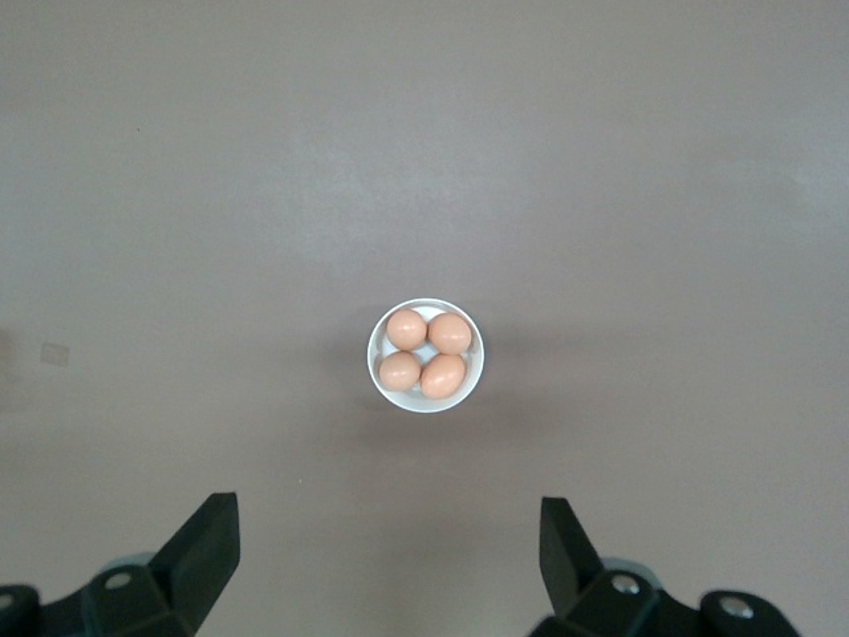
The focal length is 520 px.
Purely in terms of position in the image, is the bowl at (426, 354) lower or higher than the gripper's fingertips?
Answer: higher
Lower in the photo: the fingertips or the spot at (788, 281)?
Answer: the fingertips
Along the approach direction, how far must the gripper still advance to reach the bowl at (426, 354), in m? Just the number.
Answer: 0.381
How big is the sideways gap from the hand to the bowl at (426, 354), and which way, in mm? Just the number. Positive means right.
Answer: +13
